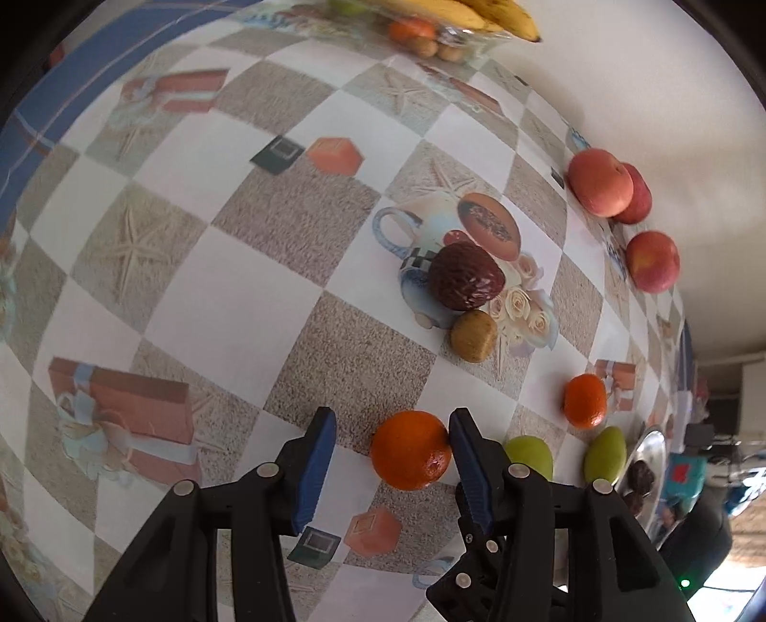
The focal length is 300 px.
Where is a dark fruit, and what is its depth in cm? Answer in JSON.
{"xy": [464, 277], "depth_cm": 12.3}
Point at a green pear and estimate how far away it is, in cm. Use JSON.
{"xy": [527, 450], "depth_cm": 13.3}
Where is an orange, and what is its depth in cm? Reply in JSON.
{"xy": [411, 452], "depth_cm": 11.0}
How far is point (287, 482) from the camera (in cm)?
7.3
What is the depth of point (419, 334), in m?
0.147
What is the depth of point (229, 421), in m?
0.110
